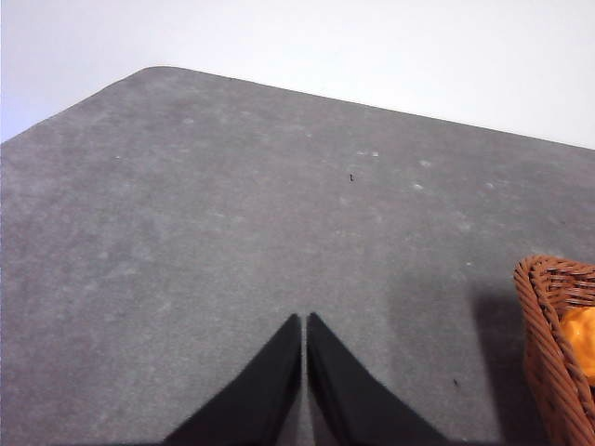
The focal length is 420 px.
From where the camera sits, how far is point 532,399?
0.268 metres

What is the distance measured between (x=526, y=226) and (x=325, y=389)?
439 mm

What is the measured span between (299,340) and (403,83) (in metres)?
0.666

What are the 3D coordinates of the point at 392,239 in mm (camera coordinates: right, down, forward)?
(78, 16, 393)

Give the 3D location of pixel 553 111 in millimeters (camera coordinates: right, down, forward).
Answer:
(406, -184, 706)

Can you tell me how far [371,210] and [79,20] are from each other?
0.604 meters

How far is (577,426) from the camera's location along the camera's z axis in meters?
0.180

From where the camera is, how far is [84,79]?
74.6 centimetres

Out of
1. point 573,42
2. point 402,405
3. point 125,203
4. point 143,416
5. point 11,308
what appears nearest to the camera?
point 402,405

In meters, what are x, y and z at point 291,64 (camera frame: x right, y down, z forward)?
(-0.030, -0.262, 0.701)

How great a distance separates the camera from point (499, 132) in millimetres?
725

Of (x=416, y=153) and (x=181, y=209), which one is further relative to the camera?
(x=416, y=153)

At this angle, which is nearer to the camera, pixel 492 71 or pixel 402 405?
pixel 402 405

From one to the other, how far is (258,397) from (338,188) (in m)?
0.388

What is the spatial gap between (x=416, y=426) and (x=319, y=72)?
2.277ft

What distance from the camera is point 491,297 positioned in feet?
1.132

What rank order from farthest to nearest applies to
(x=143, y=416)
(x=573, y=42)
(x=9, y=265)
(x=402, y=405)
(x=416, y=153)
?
(x=573, y=42) > (x=416, y=153) > (x=9, y=265) > (x=143, y=416) > (x=402, y=405)

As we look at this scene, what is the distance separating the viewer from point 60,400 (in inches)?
8.49

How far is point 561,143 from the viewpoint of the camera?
2.401 ft

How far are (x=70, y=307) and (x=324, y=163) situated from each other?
1.049 ft

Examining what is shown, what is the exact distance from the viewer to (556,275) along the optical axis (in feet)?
0.923

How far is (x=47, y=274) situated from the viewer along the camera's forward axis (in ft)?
0.933
